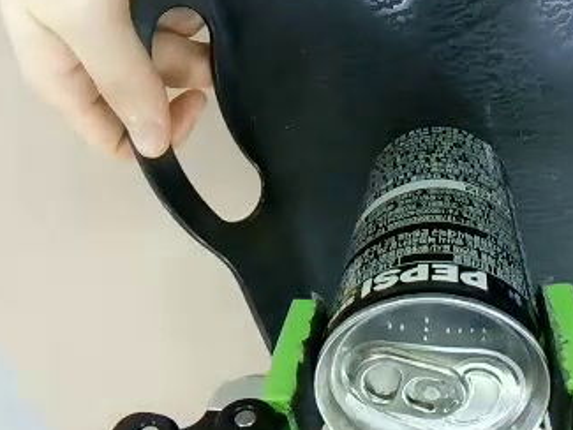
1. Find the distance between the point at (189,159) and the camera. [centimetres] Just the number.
49
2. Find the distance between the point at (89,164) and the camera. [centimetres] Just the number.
51
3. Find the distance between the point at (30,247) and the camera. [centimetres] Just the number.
57
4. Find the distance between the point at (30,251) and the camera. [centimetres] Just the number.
57
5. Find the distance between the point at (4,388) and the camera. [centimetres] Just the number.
70
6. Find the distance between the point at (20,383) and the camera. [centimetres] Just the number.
68
